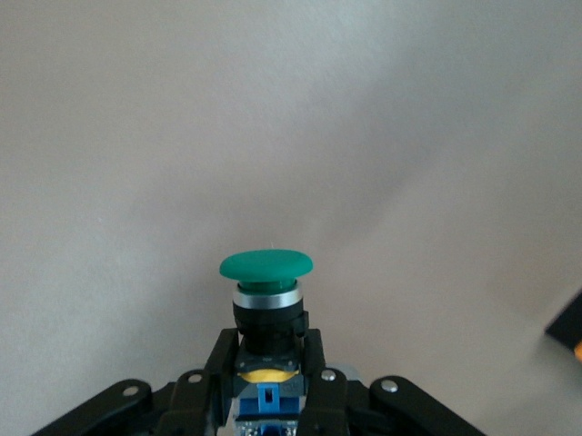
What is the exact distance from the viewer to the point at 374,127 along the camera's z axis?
0.265 metres

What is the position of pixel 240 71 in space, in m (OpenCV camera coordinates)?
(-0.037, -0.105, 0.248)

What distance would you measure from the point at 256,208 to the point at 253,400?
0.513ft

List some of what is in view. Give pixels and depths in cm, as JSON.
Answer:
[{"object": "button", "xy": [265, 303], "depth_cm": 14.0}]

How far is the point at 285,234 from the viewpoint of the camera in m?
0.280

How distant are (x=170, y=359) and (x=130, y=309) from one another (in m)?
0.055

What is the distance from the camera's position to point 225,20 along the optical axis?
239 millimetres

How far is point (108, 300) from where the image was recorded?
0.923 ft

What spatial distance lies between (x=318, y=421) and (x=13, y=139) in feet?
0.923

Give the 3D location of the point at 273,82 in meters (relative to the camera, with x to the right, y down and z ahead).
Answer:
(-0.014, -0.099, 0.252)

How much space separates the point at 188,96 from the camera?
25.0cm

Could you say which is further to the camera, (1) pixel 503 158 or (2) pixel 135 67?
(1) pixel 503 158

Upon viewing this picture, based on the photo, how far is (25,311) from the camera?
27.8cm

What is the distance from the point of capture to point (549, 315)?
1.037ft

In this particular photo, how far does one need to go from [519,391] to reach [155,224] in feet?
1.200

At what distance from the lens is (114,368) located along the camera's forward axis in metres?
0.296

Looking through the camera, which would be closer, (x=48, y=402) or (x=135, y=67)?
(x=135, y=67)

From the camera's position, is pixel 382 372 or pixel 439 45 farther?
pixel 382 372
